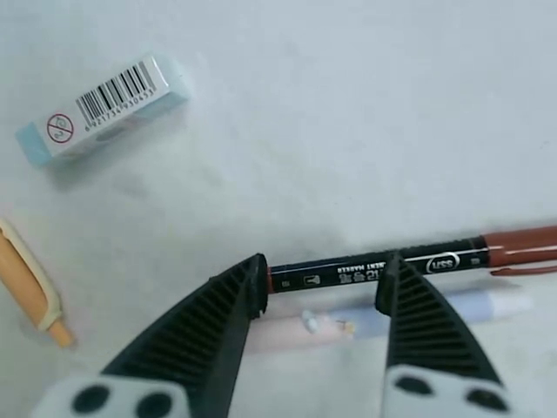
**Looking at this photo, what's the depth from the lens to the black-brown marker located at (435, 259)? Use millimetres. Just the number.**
136

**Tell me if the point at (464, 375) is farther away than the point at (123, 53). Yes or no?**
no

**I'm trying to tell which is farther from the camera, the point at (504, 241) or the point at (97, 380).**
point at (504, 241)

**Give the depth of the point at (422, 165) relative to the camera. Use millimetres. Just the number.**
140

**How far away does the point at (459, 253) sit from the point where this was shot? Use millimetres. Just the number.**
135

